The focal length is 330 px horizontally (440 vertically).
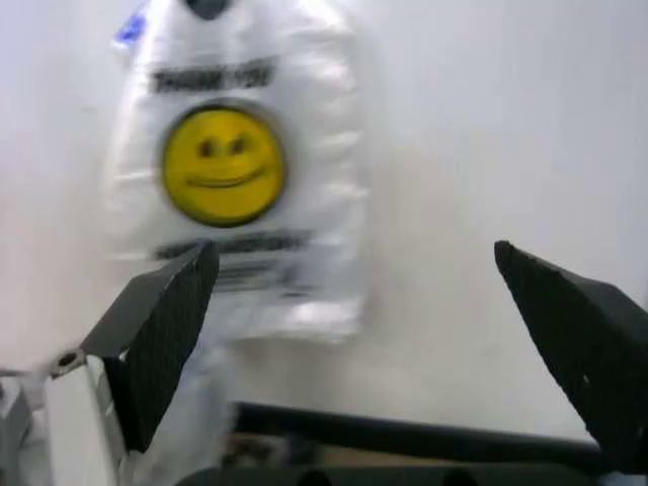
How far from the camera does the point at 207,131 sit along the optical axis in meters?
0.397

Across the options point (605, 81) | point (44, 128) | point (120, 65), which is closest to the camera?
point (605, 81)

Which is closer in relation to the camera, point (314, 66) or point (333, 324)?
point (314, 66)

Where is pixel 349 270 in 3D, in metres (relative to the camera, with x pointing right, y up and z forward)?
(0.038, -0.022, 0.420)

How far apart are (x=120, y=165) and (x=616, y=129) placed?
566 millimetres

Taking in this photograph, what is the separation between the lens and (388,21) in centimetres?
35.8

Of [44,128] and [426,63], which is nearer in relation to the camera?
[426,63]

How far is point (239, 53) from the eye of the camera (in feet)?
1.254

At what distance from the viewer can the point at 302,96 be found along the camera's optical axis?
37.9 centimetres

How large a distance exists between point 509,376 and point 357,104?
0.348 m

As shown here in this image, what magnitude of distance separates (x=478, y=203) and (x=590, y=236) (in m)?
0.129

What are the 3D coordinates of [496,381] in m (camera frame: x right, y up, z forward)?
(0.251, -0.141, 0.463)

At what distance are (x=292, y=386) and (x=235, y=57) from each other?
38.7cm

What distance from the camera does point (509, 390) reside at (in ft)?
1.516

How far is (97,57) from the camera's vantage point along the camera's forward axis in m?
0.453

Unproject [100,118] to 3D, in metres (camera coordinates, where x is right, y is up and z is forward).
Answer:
(-0.323, 0.143, 0.483)

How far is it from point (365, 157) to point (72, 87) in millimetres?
437

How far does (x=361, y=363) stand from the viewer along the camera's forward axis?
1.660 ft

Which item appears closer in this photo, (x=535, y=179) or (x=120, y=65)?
(x=535, y=179)

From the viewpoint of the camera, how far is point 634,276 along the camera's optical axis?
0.382 m

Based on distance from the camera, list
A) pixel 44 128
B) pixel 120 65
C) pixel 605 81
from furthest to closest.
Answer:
pixel 44 128, pixel 120 65, pixel 605 81

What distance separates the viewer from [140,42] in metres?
0.413

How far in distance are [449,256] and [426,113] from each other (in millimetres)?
139
